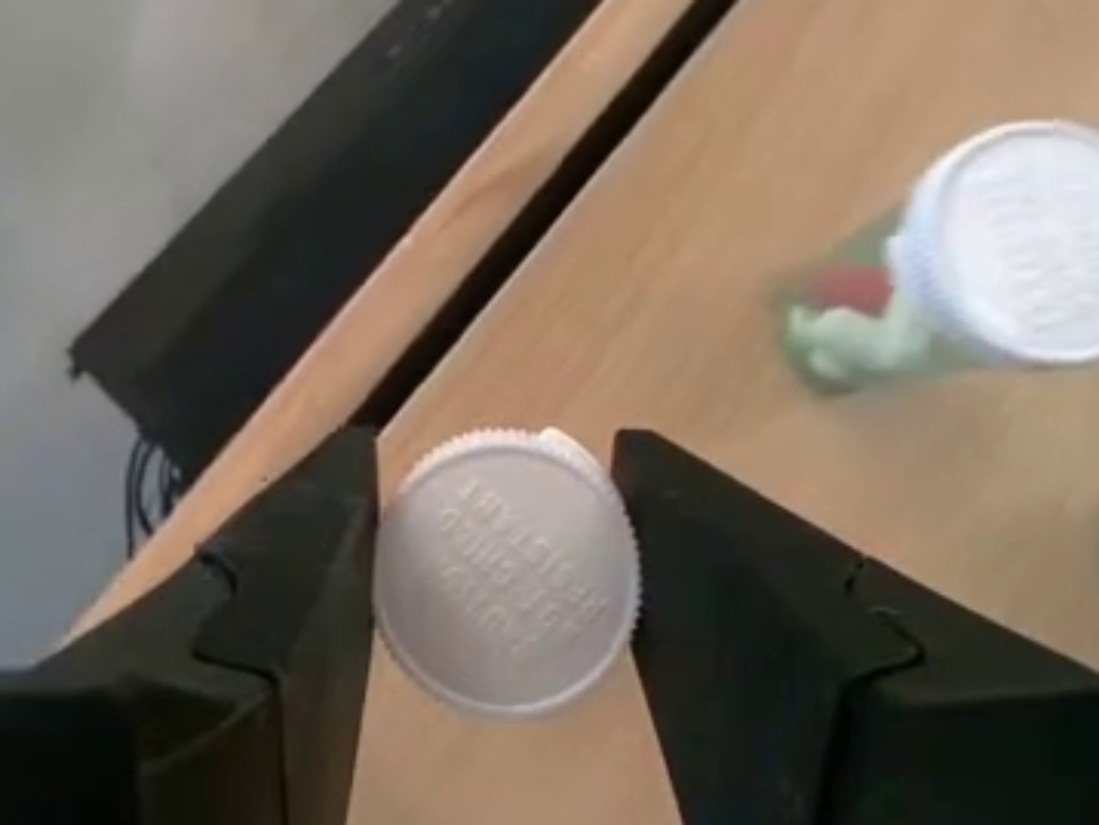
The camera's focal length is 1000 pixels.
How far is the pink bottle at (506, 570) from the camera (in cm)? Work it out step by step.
Real span ~ 2.6 cm
Edge pixels: (506, 430), (506, 716)
Span in pixels = 716 - 430 = 286 px
Distance from the camera = focal length * real span / span in pixels = 1000 * 2.6 / 286 = 9.1 cm
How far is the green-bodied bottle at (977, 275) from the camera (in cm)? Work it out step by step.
Real span ~ 2.3 cm
Edge pixels: (963, 144), (988, 367)
Span in pixels = sqrt((988 - 963)**2 + (367 - 144)**2) = 224 px
Distance from the camera = focal length * real span / span in pixels = 1000 * 2.3 / 224 = 10.3 cm
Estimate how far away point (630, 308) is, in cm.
16.4
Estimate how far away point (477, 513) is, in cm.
9.3
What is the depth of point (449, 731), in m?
0.15
